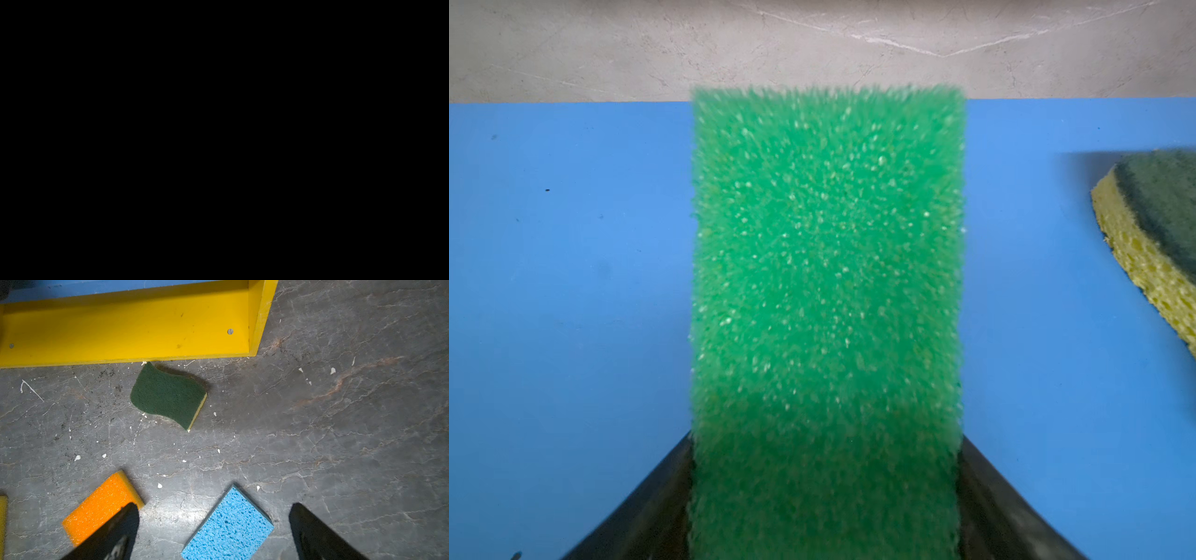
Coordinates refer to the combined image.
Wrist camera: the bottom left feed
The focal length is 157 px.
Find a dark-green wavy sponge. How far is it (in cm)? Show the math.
Position in the image: (167, 395)
Endpoints: (136, 380), (200, 409)
Size in pixels = sqrt((200 - 136)^2 + (409 - 380)^2) = 70 px
Real size ≈ 11.5 cm
Distance from the camera = focal length * real size / size in pixels = 157 * 11.5 / 70 = 25.8 cm
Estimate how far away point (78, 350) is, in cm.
29.0
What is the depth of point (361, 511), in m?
0.222
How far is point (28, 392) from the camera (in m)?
0.307
